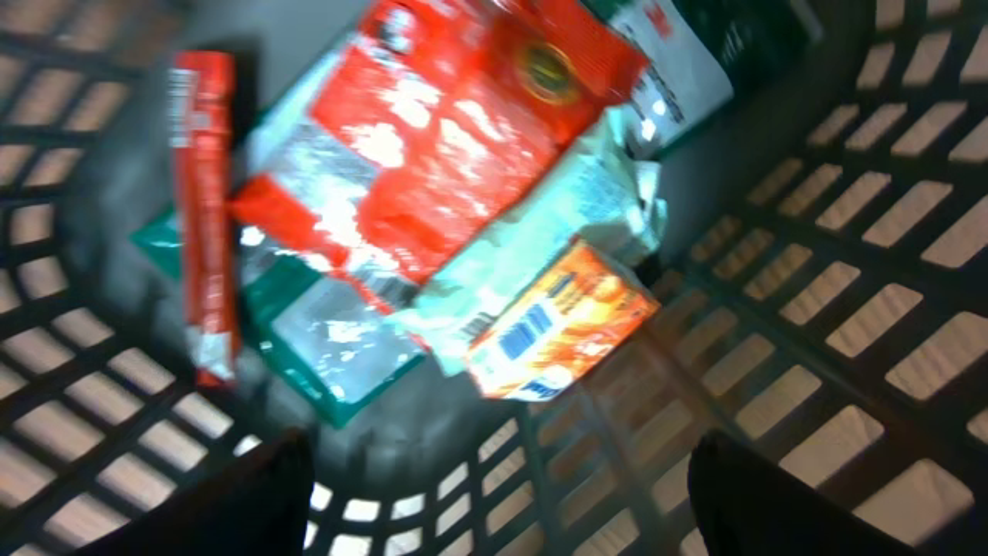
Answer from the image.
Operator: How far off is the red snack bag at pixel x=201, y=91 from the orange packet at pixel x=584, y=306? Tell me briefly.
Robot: It comes to 0.186 m.
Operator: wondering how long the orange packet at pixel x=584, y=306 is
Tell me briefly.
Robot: 0.078 m or so.
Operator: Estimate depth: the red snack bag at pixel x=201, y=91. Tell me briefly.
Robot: The camera is 0.212 m from the red snack bag at pixel x=201, y=91.
